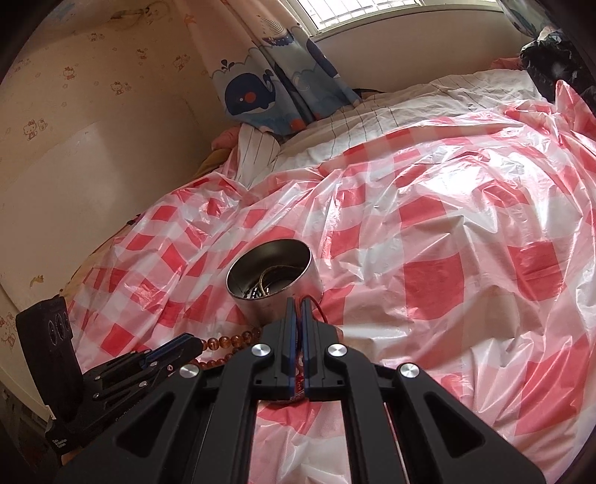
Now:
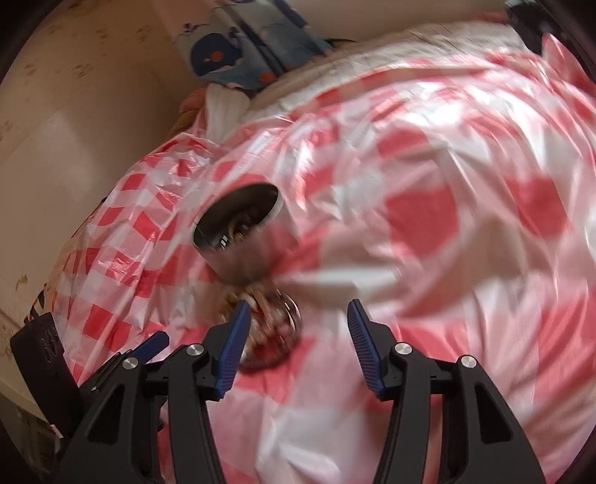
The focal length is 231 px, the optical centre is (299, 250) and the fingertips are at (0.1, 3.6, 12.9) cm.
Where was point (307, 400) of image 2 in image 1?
[324, 432]
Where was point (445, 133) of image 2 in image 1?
[460, 202]
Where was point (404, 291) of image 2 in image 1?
[413, 348]
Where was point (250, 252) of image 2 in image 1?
[279, 303]
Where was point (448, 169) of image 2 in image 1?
[459, 239]
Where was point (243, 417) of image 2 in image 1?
[265, 442]
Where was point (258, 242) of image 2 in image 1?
[287, 295]
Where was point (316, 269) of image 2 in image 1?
[339, 324]
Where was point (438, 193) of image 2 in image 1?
[449, 262]
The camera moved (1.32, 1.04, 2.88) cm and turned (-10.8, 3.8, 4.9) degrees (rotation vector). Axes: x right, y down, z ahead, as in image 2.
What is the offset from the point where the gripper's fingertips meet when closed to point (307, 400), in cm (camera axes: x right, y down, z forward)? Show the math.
Match in image 1: (324, 432)
Lens distortion: too large to triangulate
Depth by eye ≈ 11.4 cm
Right of the camera ≈ 0.5 cm
Down from the camera ≈ 8.8 cm
Offset = (right, down, depth) - fingertips = (0.5, 8.8, 11.4) - (0.1, 3.6, 12.9) = (0.4, 5.2, -1.5) cm
If I closed now, would that point be between the fingertips? no
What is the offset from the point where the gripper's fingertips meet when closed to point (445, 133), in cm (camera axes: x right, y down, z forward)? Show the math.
Match in image 1: (460, 202)
Lens distortion: too large to triangulate
Depth by eye ≈ 16.7 cm
Right of the camera ≈ 14.1 cm
Down from the camera ≈ -11.3 cm
Offset = (right, down, depth) - fingertips = (14.1, -11.3, 16.7) - (0.1, 3.6, 12.9) = (14.0, -14.9, 3.8) cm
If I closed now, would that point be between the fingertips? no
